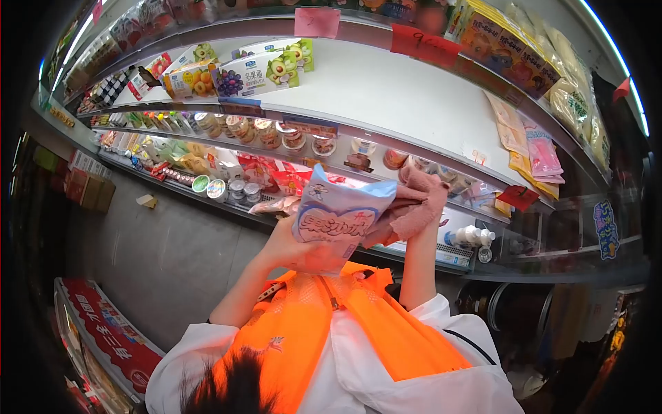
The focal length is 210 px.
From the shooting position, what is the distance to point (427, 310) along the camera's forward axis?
31.0 centimetres

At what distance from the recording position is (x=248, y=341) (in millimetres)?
221

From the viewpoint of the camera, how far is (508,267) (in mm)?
864

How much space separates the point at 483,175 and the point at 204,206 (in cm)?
155.0

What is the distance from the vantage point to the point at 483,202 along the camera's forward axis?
2.524ft

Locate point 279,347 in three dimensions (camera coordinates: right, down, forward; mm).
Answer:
(-61, 157, 191)

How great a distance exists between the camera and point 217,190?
959 mm

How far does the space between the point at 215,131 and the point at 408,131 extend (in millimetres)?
767

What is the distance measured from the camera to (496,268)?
3.009ft

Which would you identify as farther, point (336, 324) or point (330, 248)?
point (330, 248)

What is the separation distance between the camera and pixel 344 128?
522 mm

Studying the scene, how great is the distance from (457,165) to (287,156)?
24.07 inches

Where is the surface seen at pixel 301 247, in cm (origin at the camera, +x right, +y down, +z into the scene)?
(-5.2, 6.7, 33.6)

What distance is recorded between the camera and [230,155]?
108.9cm

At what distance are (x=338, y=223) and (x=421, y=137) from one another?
359 mm

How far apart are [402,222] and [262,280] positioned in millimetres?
254

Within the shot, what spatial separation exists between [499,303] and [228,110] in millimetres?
1573

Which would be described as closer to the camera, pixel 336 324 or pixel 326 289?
pixel 336 324

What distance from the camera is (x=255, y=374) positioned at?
0.485 ft

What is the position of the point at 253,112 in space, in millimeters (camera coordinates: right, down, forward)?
(-230, -270, 535)
